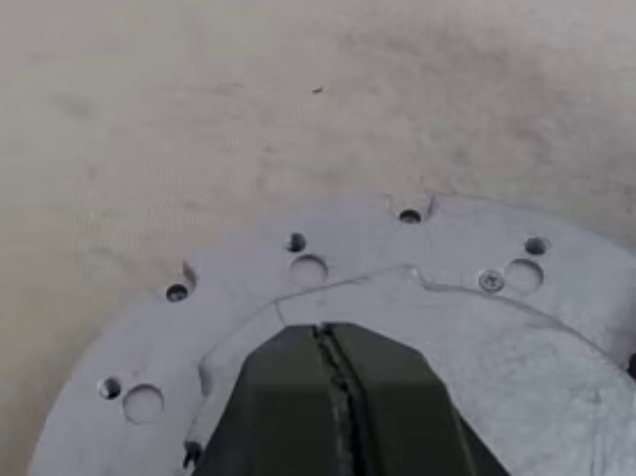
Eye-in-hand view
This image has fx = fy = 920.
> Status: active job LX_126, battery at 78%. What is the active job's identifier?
The active job is LX_126.
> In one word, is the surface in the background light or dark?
Light
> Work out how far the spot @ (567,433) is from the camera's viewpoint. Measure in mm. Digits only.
110
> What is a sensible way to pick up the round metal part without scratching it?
Grip it gently by its outer edge and lift it rather than dragging it.
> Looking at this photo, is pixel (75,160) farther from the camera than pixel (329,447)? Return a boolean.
true
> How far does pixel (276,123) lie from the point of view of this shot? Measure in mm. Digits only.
191
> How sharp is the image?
Somewhat soft and blurry
